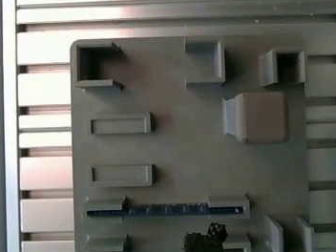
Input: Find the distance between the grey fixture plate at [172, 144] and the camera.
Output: 35.2 centimeters
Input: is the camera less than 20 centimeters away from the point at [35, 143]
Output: no
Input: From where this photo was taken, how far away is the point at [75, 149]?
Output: 35.5 centimeters
